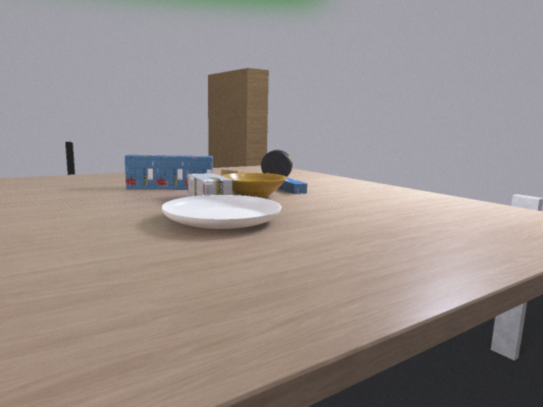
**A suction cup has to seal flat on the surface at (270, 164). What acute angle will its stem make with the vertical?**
90 deg

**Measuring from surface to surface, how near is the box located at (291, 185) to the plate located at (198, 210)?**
199 mm

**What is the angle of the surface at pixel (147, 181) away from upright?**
0 deg

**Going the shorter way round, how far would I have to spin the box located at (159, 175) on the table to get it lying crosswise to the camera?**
6 deg

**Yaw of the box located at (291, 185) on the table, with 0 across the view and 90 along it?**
64 deg

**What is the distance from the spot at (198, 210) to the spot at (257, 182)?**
157 mm

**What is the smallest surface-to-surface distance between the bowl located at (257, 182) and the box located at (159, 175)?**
48 mm

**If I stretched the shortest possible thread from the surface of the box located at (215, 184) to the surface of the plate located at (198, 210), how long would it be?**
26 mm

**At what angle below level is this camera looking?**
11 deg

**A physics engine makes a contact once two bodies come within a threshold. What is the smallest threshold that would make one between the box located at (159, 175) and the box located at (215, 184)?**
66 mm

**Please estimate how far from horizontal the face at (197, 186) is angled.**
90 deg

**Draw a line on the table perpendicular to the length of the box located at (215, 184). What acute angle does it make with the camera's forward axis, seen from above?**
61 deg

